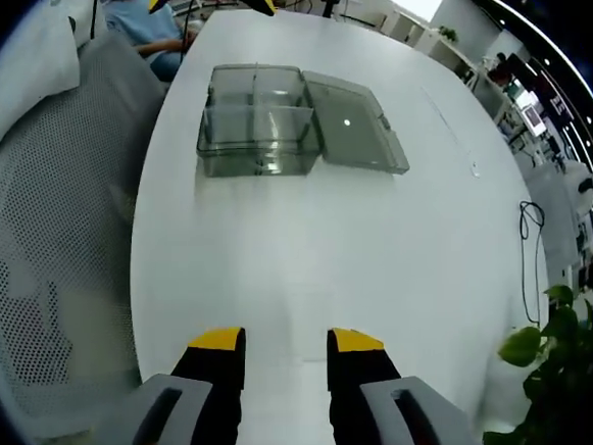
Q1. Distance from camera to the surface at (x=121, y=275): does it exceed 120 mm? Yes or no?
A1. Yes.

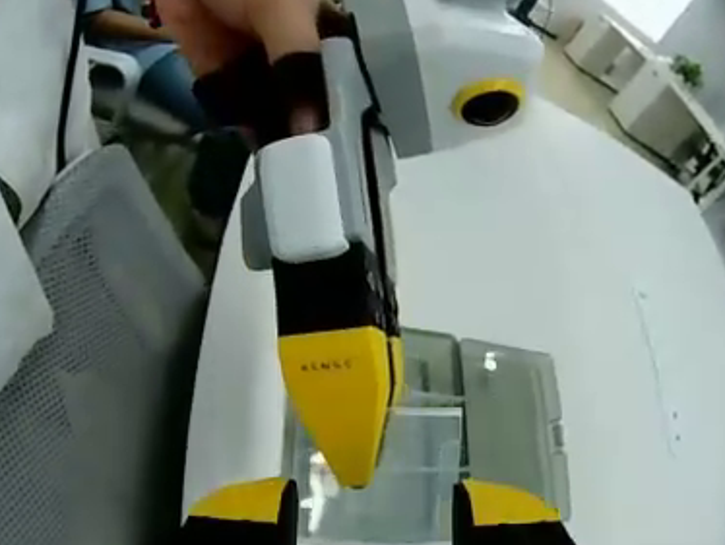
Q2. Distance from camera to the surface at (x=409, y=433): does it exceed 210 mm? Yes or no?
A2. Yes.

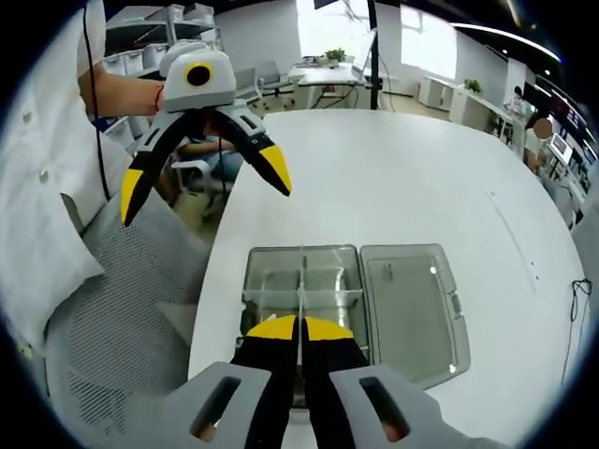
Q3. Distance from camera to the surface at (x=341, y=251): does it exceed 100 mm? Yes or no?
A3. Yes.

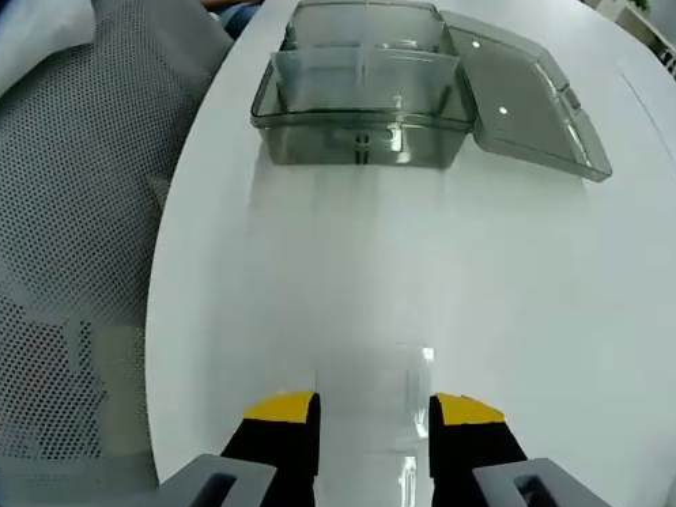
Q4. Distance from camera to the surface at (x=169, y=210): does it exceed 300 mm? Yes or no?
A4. No.

